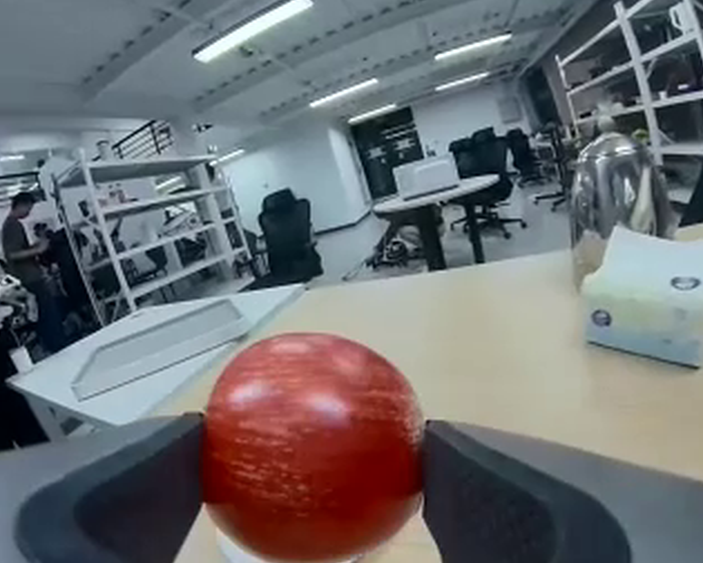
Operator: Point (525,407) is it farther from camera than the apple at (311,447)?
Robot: Yes.
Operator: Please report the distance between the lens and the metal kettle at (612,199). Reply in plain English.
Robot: From the viewpoint of this photo, the metal kettle at (612,199) is 38.2cm away.
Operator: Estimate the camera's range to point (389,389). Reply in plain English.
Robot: The depth of point (389,389) is 9.7cm.
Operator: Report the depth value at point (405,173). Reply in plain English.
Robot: The camera's distance to point (405,173) comes out to 243.4cm.
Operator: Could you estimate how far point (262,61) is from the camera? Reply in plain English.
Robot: Looking through the camera, point (262,61) is about 381.9cm away.
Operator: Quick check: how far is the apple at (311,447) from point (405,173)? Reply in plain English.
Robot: From the apple at (311,447) to point (405,173) it is 253.2cm.
